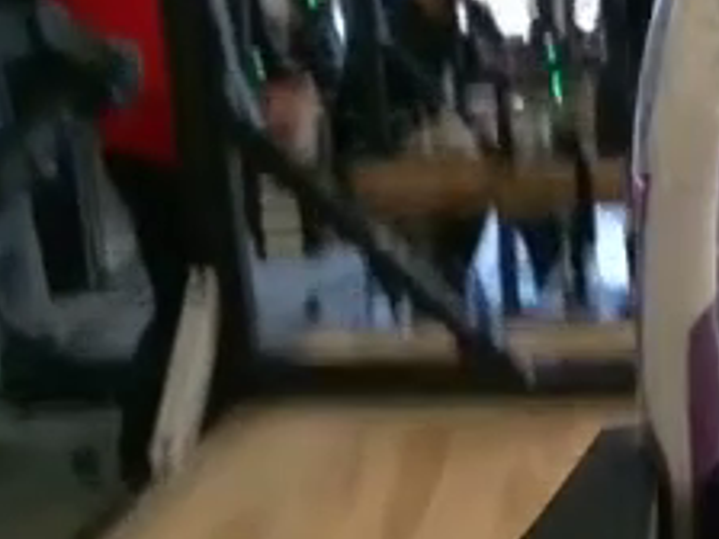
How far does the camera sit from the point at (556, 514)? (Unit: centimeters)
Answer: 8.2
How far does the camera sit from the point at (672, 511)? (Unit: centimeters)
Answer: 9.2
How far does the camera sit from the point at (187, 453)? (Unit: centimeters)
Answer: 77.6
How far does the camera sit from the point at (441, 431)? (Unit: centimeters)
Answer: 76.1
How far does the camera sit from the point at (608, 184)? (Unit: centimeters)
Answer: 171.3
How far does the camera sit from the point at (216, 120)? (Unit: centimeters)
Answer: 79.7
